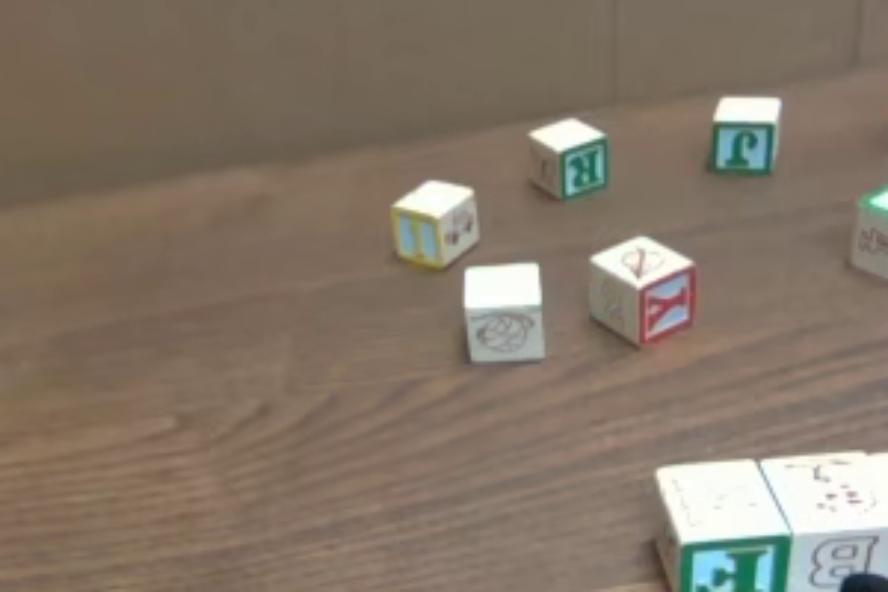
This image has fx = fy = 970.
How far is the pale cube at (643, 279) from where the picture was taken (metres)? Looks like 0.378 metres.
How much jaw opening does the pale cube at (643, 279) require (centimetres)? It's about 4.1 centimetres across.
